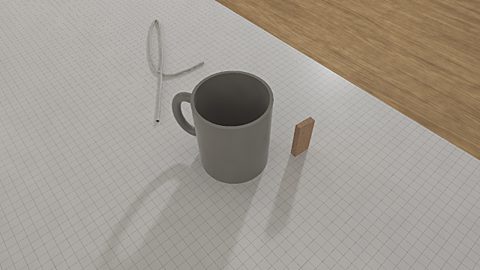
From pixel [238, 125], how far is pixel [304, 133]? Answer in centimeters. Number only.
8.6
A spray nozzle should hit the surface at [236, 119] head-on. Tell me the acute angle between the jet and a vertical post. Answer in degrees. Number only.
90
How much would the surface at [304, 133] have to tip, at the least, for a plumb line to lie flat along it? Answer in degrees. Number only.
0
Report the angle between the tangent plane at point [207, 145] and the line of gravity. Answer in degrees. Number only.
0
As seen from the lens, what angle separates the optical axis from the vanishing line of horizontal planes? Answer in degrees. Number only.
51
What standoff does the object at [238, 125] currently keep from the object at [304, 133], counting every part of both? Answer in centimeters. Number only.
2.6
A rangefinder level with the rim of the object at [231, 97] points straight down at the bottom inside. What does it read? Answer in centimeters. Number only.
8.7
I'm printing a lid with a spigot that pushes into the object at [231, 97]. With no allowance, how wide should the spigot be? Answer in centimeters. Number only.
7.3
